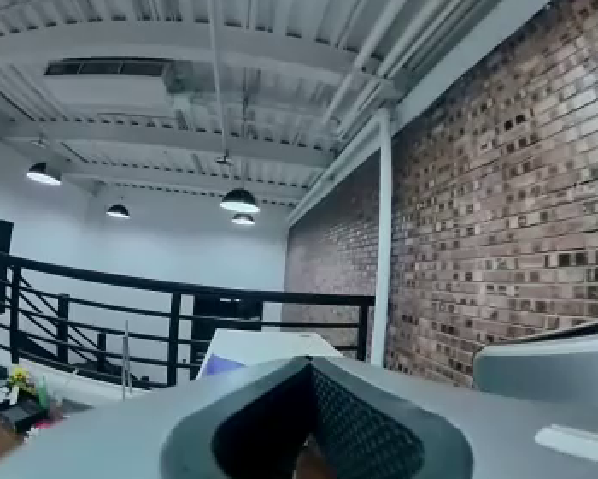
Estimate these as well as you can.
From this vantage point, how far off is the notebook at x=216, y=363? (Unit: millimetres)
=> 840 millimetres
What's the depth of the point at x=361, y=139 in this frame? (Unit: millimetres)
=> 2460 millimetres
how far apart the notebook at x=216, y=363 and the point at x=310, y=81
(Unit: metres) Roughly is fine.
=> 2.58 metres
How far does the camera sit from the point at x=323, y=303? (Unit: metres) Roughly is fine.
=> 1.92 metres
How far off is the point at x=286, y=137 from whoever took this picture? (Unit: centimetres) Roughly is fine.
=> 360 centimetres
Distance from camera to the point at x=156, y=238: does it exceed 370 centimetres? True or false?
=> True
